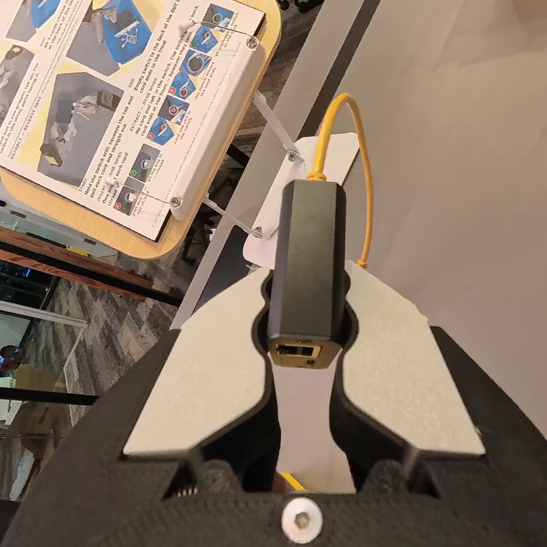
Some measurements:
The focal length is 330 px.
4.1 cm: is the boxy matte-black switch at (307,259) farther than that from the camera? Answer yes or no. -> Yes.
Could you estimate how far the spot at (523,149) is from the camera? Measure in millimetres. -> 283 mm.
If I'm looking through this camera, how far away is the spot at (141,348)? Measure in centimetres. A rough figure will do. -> 254 cm.
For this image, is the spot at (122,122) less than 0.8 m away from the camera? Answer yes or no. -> Yes.
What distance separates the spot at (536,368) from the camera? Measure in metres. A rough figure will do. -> 0.22 m.
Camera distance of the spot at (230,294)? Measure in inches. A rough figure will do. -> 4 in.
